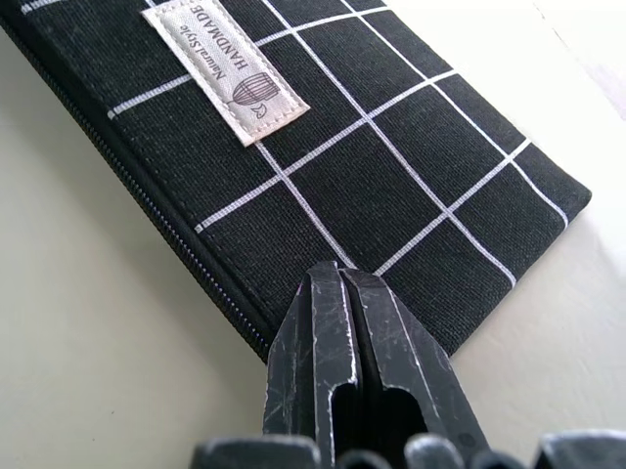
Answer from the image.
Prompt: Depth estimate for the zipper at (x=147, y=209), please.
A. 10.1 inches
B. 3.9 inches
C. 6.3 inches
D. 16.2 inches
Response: B

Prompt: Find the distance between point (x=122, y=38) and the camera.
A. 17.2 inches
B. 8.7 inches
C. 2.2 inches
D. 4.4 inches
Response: D

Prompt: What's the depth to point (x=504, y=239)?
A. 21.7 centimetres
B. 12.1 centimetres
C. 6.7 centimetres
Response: B

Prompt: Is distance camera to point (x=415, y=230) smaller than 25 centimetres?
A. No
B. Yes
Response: B

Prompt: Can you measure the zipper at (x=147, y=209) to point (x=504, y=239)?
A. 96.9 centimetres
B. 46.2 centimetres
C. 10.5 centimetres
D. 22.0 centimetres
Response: C

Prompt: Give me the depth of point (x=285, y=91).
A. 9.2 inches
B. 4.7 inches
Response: B

